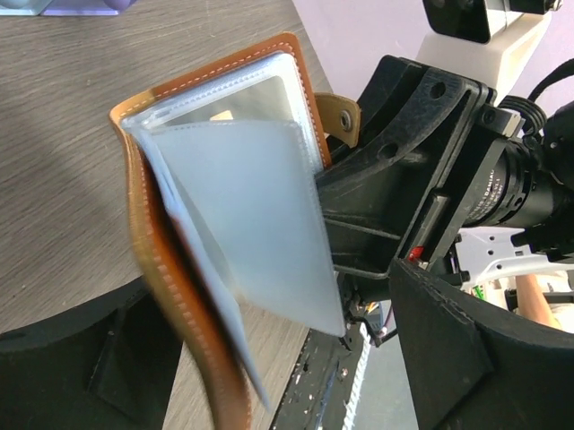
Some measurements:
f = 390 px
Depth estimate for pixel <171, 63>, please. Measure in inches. ~14.0 inches
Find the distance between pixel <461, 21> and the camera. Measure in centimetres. ~17.7 centimetres
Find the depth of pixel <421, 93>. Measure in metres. ~0.168 metres
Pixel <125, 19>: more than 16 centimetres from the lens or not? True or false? true
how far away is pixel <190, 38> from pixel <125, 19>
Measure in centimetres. ~7.8 centimetres
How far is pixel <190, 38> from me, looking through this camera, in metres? ~0.387 metres
